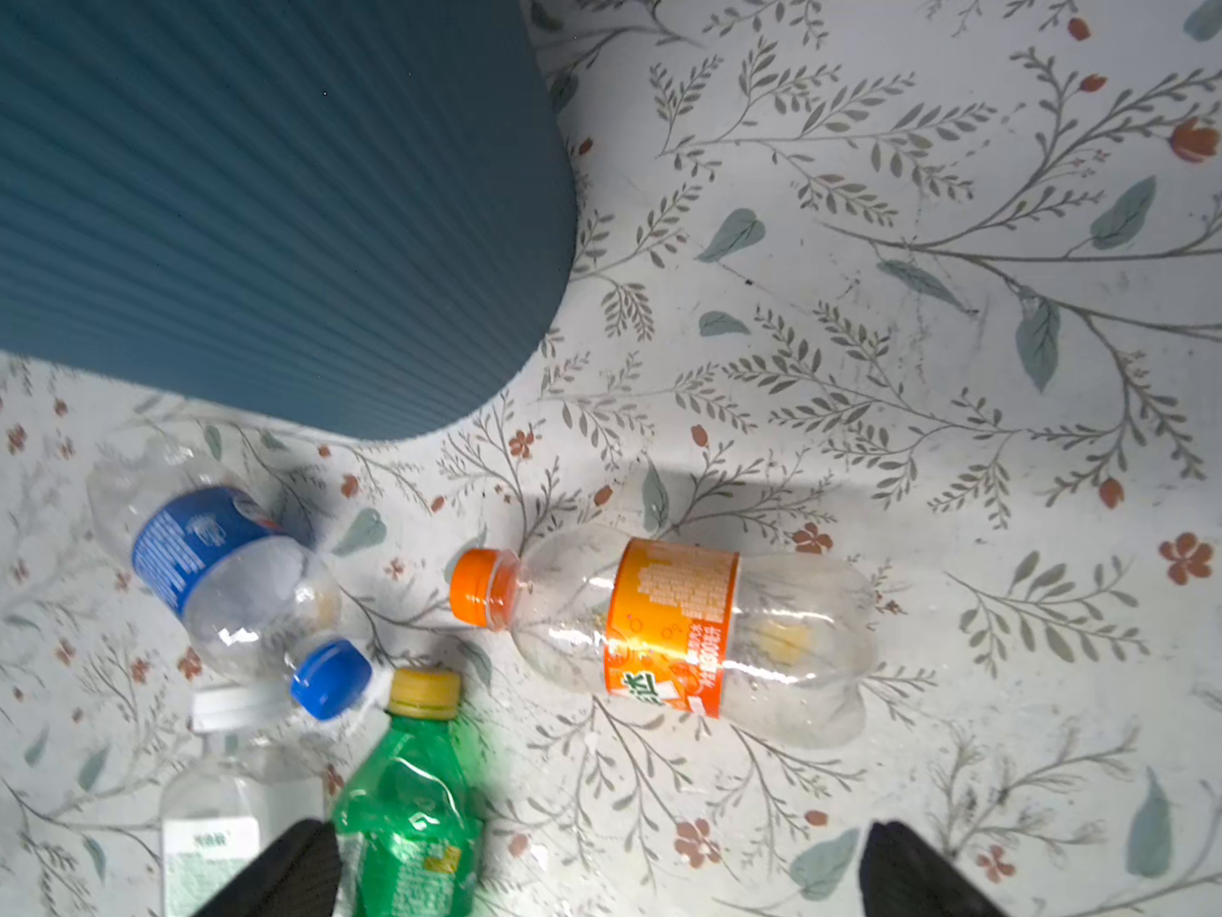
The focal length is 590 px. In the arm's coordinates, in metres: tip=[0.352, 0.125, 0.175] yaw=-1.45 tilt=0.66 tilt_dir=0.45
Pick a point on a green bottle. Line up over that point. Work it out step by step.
Green bottle: at (405, 824)
Where the gripper would land: (690, 704)
Offset right in the image ≈ -0.120 m
Offset up in the image ≈ -0.047 m
Image right, in the arm's axes = (cos(yaw), sin(yaw)) = (cos(-1.45), sin(-1.45)) = (0.121, -0.993)
Image up, in the arm's axes = (-sin(yaw), cos(yaw)) = (0.993, 0.121)
Move = offset right · image right + offset up · image up = -0.120 · (0.121, -0.993) + (-0.047) · (0.993, 0.121) = (-0.061, 0.113) m
New position = tip + move = (0.352, 0.125) + (-0.061, 0.113) = (0.291, 0.238) m
Distance to move = √((-0.061)² + 0.113²) = 0.128 m
Lined up already (within 0.02 m)? 0.128 ≥ 0.02, so no
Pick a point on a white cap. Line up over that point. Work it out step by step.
White cap: at (235, 706)
Where the gripper would land: (690, 704)
Offset right in the image ≈ -0.201 m
Offset up in the image ≈ -0.003 m
Image right, in the arm's axes = (cos(yaw), sin(yaw)) = (cos(-1.45), sin(-1.45)) = (0.121, -0.993)
Image up, in the arm's axes = (-sin(yaw), cos(yaw)) = (0.993, 0.121)
Move = offset right · image right + offset up · image up = -0.201 · (0.121, -0.993) + (-0.003) · (0.993, 0.121) = (-0.027, 0.199) m
New position = tip + move = (0.352, 0.125) + (-0.027, 0.199) = (0.325, 0.324) m
Distance to move = √((-0.027)² + 0.199²) = 0.201 m
Lined up already (within 0.02 m)? 0.201 ≥ 0.02, so no
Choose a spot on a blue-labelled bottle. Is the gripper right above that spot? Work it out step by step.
Blue-labelled bottle: at (253, 596)
Where the gripper would land: (690, 704)
Offset right in the image ≈ -0.185 m
Offset up in the image ≈ 0.043 m
Image right, in the arm's axes = (cos(yaw), sin(yaw)) = (cos(-1.45), sin(-1.45)) = (0.121, -0.993)
Image up, in the arm's axes = (-sin(yaw), cos(yaw)) = (0.993, 0.121)
Move = offset right · image right + offset up · image up = -0.185 · (0.121, -0.993) + 0.043 · (0.993, 0.121) = (0.020, 0.189) m
New position = tip + move = (0.352, 0.125) + (0.020, 0.189) = (0.372, 0.314) m
Distance to move = √(0.020² + 0.189²) = 0.190 m
Lined up (within 0.02 m)? 0.190 ≥ 0.02, so no
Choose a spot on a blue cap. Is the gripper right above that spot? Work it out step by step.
Blue cap: at (328, 680)
Where the gripper would land: (690, 704)
Offset right in the image ≈ -0.150 m
Offset up in the image ≈ 0.010 m
Image right, in the arm's axes = (cos(yaw), sin(yaw)) = (cos(-1.45), sin(-1.45)) = (0.121, -0.993)
Image up, in the arm's axes = (-sin(yaw), cos(yaw)) = (0.993, 0.121)
Move = offset right · image right + offset up · image up = -0.150 · (0.121, -0.993) + 0.010 · (0.993, 0.121) = (-0.008, 0.150) m
New position = tip + move = (0.352, 0.125) + (-0.008, 0.150) = (0.344, 0.275) m
Distance to move = √((-0.008)² + 0.150²) = 0.150 m
Lined up (within 0.02 m)? 0.150 ≥ 0.02, so no
